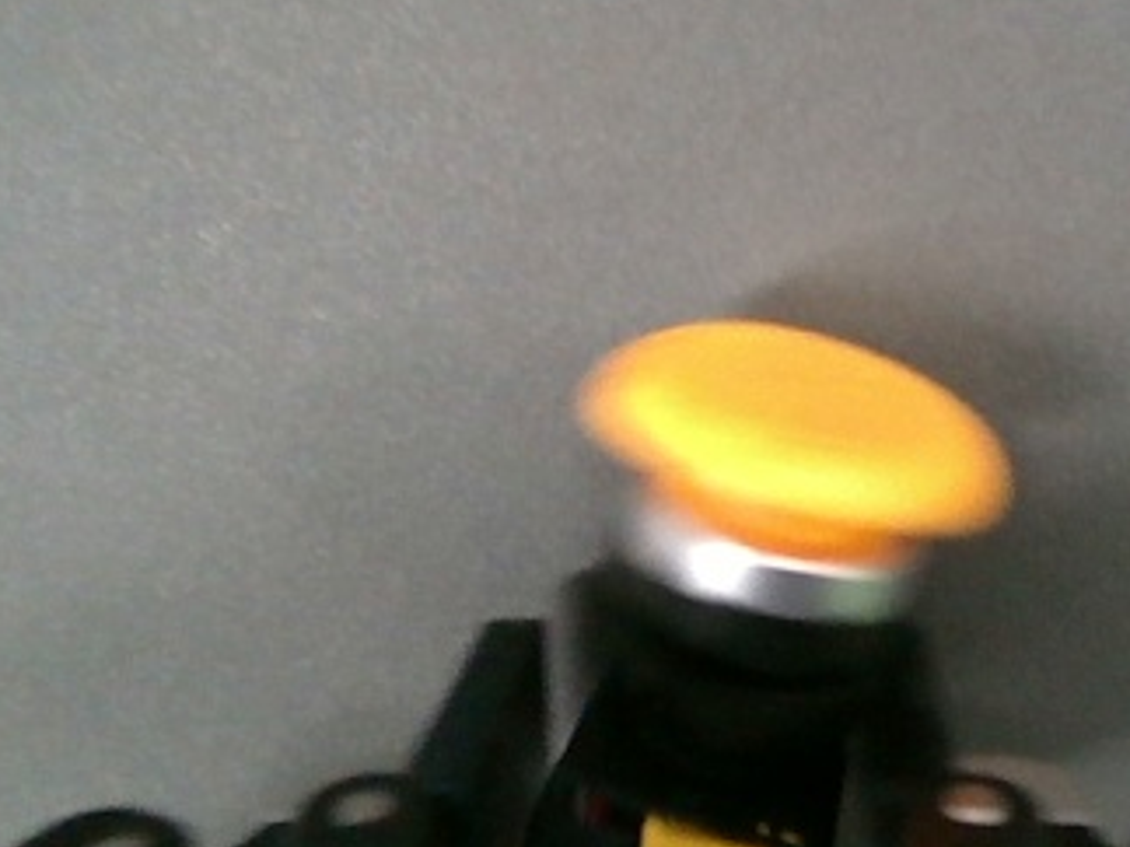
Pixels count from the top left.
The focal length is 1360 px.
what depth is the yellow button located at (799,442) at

12.7 centimetres

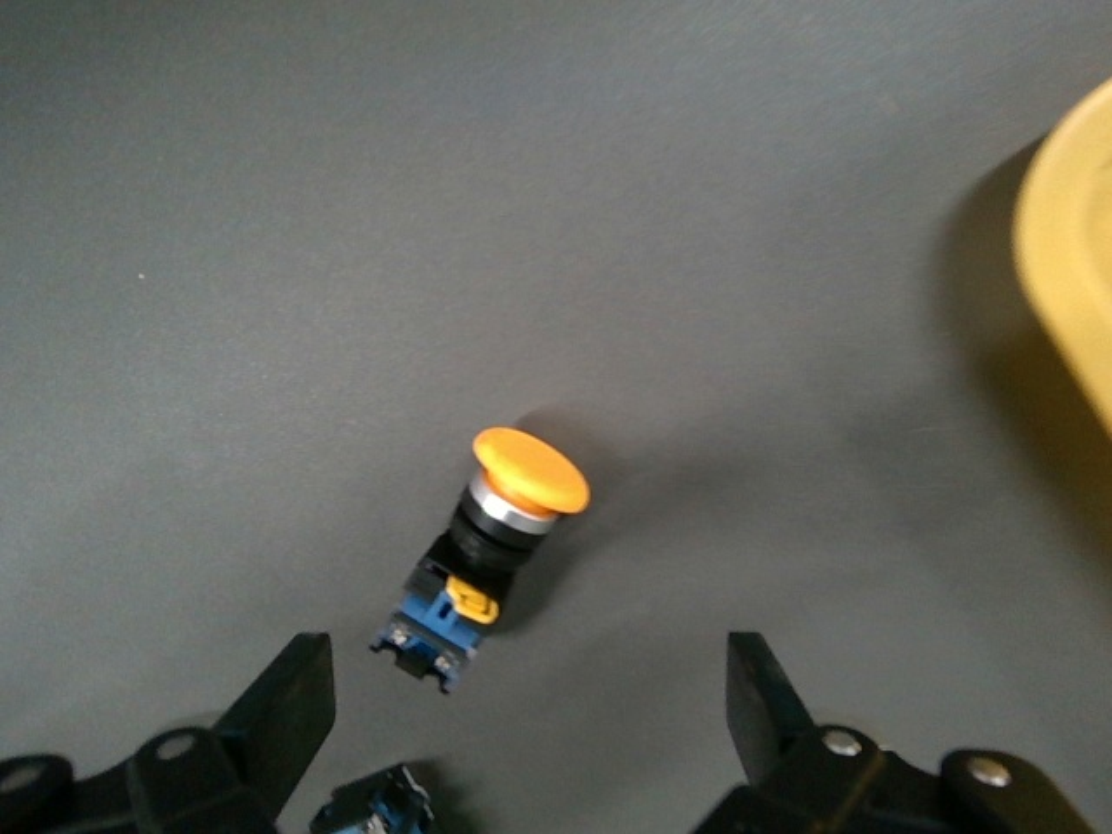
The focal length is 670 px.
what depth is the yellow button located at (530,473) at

20.0 centimetres

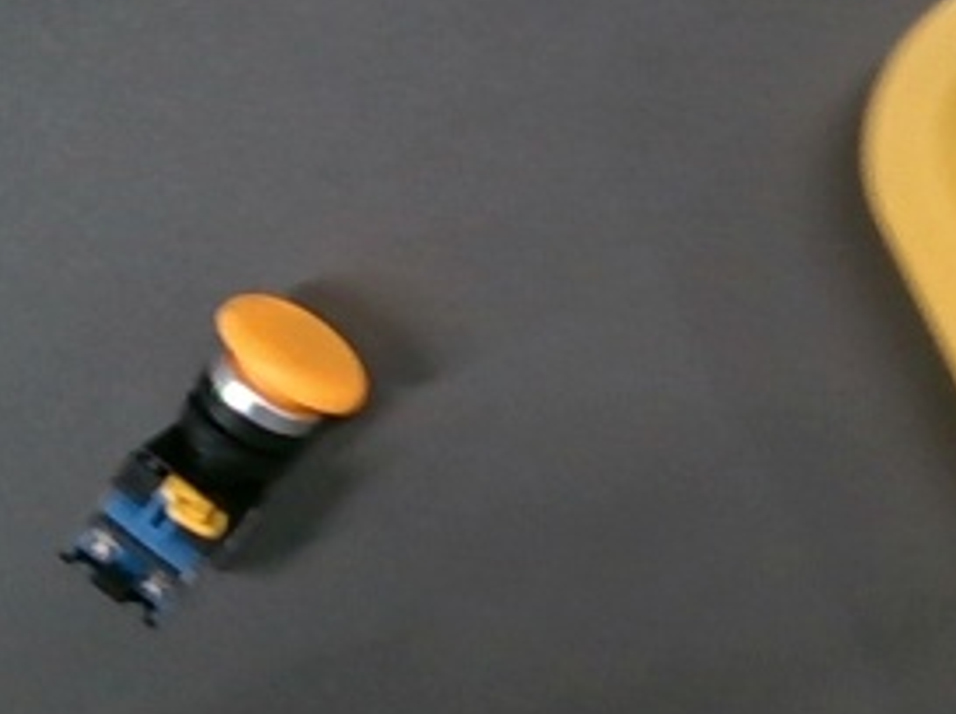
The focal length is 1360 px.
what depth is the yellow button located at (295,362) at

31.7 centimetres

